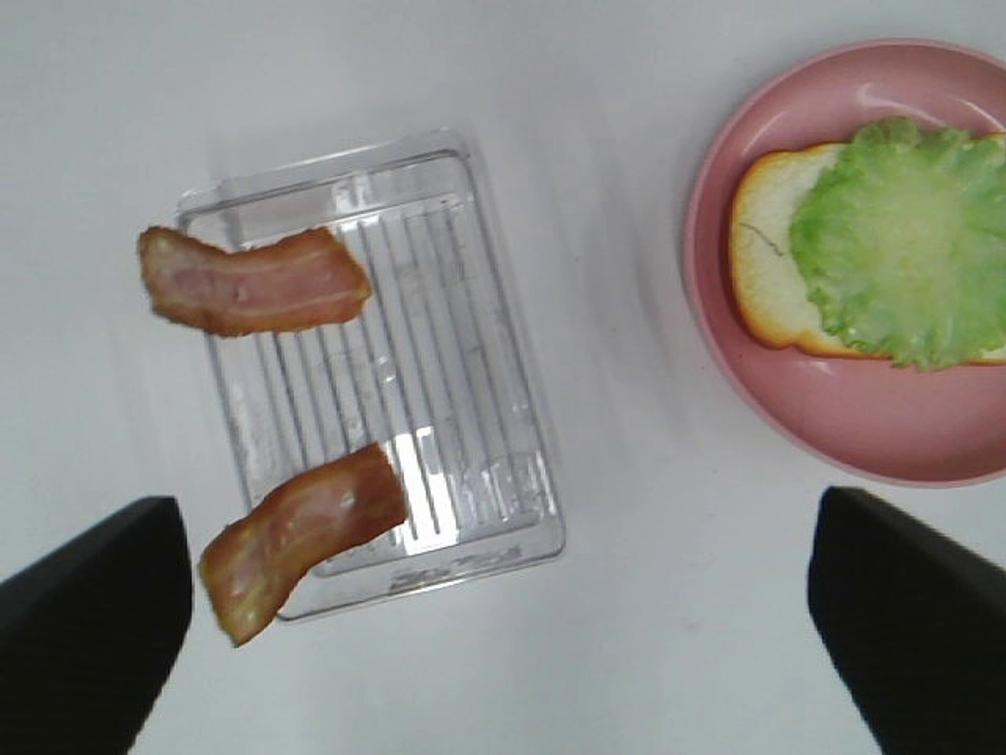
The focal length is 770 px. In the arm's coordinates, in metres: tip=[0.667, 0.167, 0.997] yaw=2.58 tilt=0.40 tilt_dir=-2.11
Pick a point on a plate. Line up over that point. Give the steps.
Plate: at (818, 427)
Where the gripper would land: (491, 424)
Error right in the picture ≈ 0.156 m
Error up in the picture ≈ 0.002 m
Picture right, in the arm's axes = (cos(yaw), sin(yaw)) = (cos(2.58), sin(2.58)) = (-0.846, 0.533)
Picture up, in the arm's axes = (-sin(yaw), cos(yaw)) = (-0.533, -0.846)
Move = error right × picture right + error up × picture up = 0.156 × (-0.846, 0.533) + 0.002 × (-0.533, -0.846) = (-0.133, 0.081) m
Goal = tip + move = (0.667, 0.167) + (-0.133, 0.081) = (0.534, 0.248) m
Length of the move = √((-0.133)² + 0.081²) = 0.156 m
Lined up before the move (within 0.02 m)? 0.156 ≥ 0.02, so no
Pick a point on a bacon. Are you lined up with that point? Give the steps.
Bacon: at (253, 282)
Where the gripper would land: (491, 424)
Error right in the picture ≈ -0.118 m
Error up in the picture ≈ 0.067 m
Picture right, in the arm's axes = (cos(yaw), sin(yaw)) = (cos(2.58), sin(2.58)) = (-0.846, 0.533)
Picture up, in the arm's axes = (-sin(yaw), cos(yaw)) = (-0.533, -0.846)
Move = error right × picture right + error up × picture up = -0.118 × (-0.846, 0.533) + 0.067 × (-0.533, -0.846) = (0.064, -0.120) m
Goal = tip + move = (0.667, 0.167) + (0.064, -0.120) = (0.731, 0.047) m
Length of the move = √(0.064² + (-0.120)²) = 0.136 m
Lined up (within 0.02 m)? 0.136 ≥ 0.02, so no
